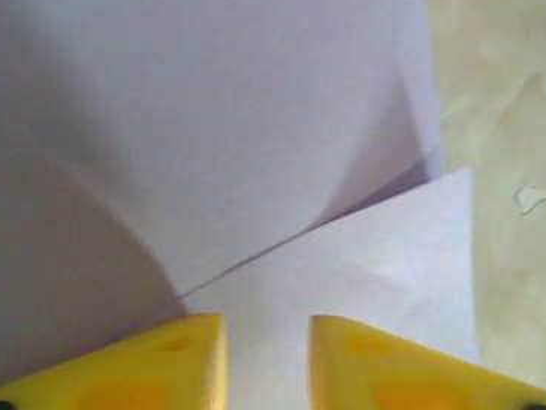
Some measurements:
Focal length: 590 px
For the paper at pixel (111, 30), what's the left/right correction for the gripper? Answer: Left by 2.1 centimetres.
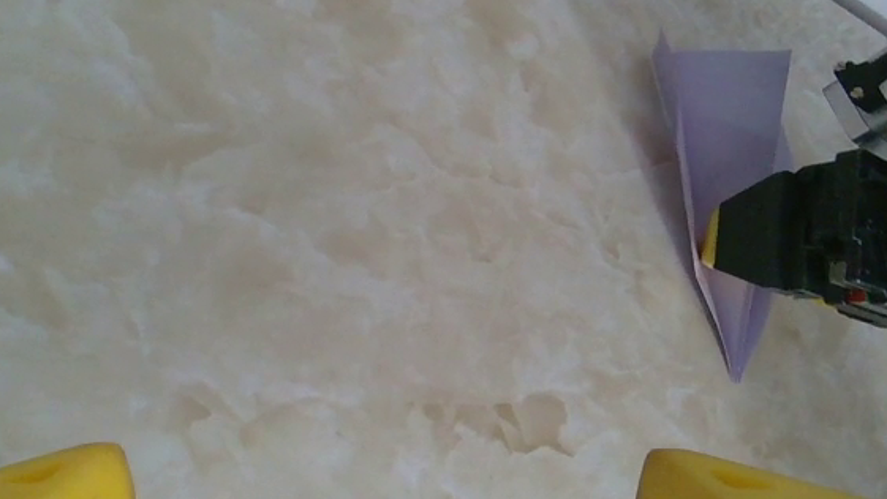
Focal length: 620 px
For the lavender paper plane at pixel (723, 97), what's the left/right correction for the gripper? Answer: Right by 22.2 centimetres.
